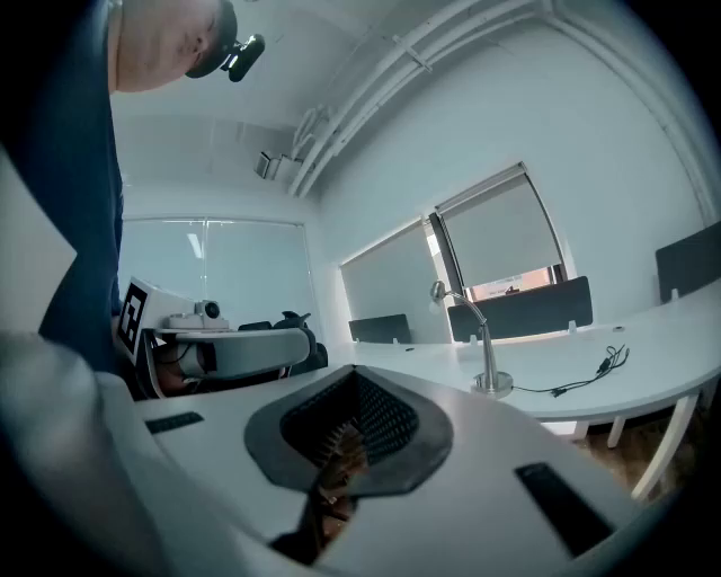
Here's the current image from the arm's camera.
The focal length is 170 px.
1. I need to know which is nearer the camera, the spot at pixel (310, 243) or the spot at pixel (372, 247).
the spot at pixel (372, 247)
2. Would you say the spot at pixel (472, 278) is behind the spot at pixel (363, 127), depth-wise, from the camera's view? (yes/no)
no
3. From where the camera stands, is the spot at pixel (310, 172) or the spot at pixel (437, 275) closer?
the spot at pixel (437, 275)
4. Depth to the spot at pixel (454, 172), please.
0.98 m
